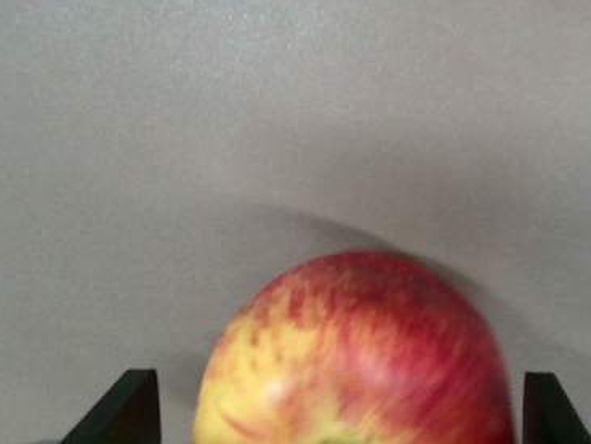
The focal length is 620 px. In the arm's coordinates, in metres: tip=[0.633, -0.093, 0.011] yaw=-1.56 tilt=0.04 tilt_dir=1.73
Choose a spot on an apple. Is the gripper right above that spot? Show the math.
Apple: pixel (354, 420)
Spot straight below the gripper: (340, 406)
Error right in the picture ≈ 0.008 m
Error up in the picture ≈ 0.021 m (measured in the arm's xy plane; from this camera angle, the point appears below the landing spot)
Picture right, in the arm's axes = (cos(yaw), sin(yaw)) = (cos(-1.56), sin(-1.56)) = (0.011, -1.000)
Picture up, in the arm's axes = (-sin(yaw), cos(yaw)) = (1.000, 0.011)
Move = error right × picture right + error up × picture up = 0.008 × (0.011, -1.000) + 0.021 × (1.000, 0.011) = (0.021, -0.008) m
New position = tip + move = (0.633, -0.093) + (0.021, -0.008) = (0.654, -0.101) m
Length of the move = √(0.021² + (-0.008)²) = 0.022 m
Lined up (within 0.02 m)? 0.022 ≥ 0.02, so no
